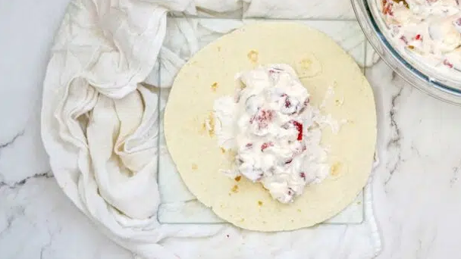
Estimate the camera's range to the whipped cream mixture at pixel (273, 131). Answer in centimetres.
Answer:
93.4 centimetres
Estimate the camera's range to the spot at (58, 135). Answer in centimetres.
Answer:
97.0 centimetres
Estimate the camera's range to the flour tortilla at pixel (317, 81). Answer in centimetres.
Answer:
97.2 centimetres
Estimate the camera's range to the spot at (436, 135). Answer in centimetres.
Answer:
100.4 centimetres
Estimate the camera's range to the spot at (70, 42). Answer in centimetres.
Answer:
96.7 centimetres
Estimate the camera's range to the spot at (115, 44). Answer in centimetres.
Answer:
96.1 centimetres
